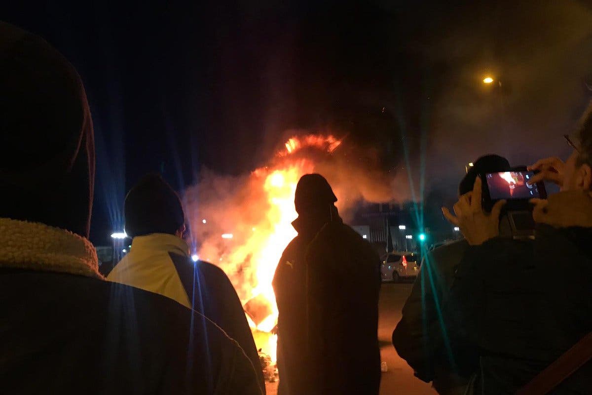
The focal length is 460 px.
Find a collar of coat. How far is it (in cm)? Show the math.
Pixel: (159, 244)
Opposite edges: (131, 242), (188, 246)
Apparent size = √((188 − 131)² + (246 − 242)²) = 57 px
Real size ≈ 21.9 cm
Distance from the camera = focal length × real size / apparent size = 460 × 21.9 / 57 = 176.7 cm
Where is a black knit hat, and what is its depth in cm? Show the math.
Pixel: (153, 208)
Opposite edges: (151, 232), (154, 174)
Apparent size = √((154 − 151)² + (232 − 174)²) = 58 px
Real size ≈ 24.0 cm
Distance from the camera = focal length × real size / apparent size = 460 × 24.0 / 58 = 190.3 cm
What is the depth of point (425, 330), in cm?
152.2
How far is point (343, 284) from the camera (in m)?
2.165
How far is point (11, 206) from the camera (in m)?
0.759
